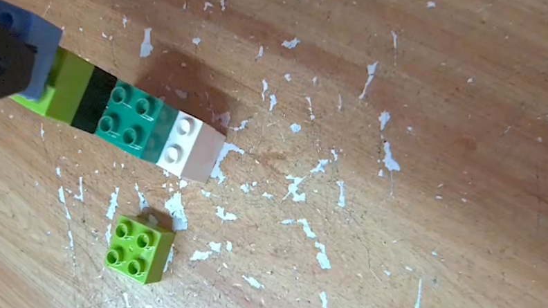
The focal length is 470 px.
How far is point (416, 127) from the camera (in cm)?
26.3
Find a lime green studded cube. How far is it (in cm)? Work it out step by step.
Position in the image: (138, 247)
Opposite edges: (111, 242), (166, 260)
Span in the image = √((166 − 111)² + (260 − 242)²) = 58 px
True span ≈ 3.6 cm
Distance from the camera = focal length × true span ÷ span in the image = 470 × 3.6 ÷ 58 = 29.2 cm
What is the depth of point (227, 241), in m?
0.29
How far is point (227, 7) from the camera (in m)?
0.30
